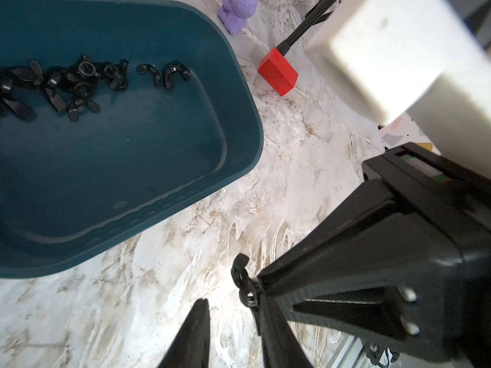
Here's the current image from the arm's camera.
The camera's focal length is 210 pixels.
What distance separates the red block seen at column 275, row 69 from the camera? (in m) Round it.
0.31
